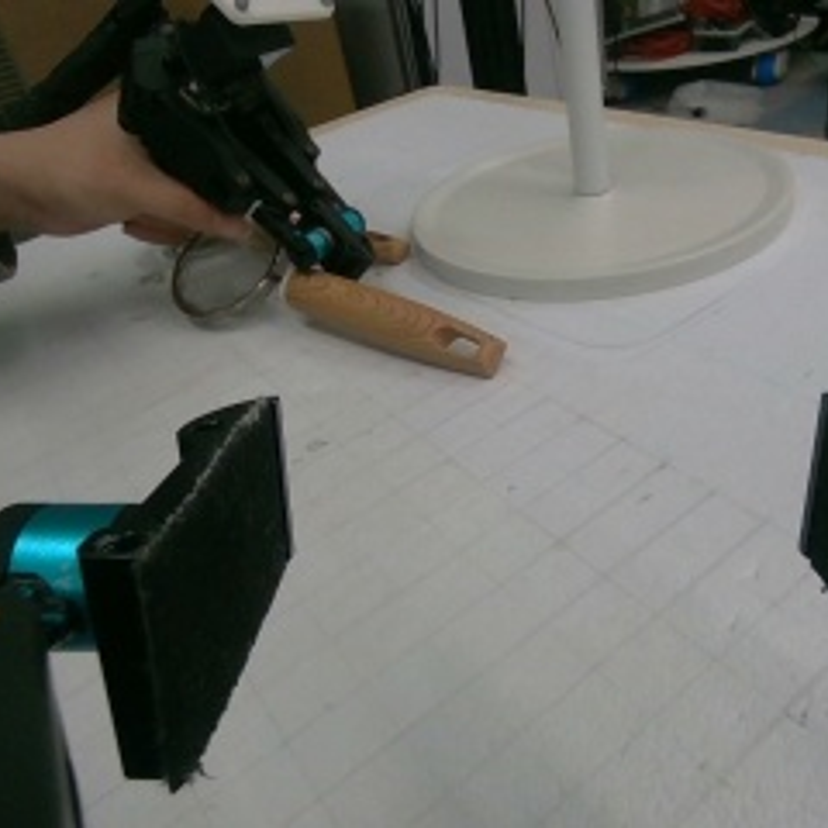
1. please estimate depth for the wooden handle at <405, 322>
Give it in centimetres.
Close to 32.5 centimetres.
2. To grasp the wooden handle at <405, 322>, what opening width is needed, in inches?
It measures about 1.0 inches.
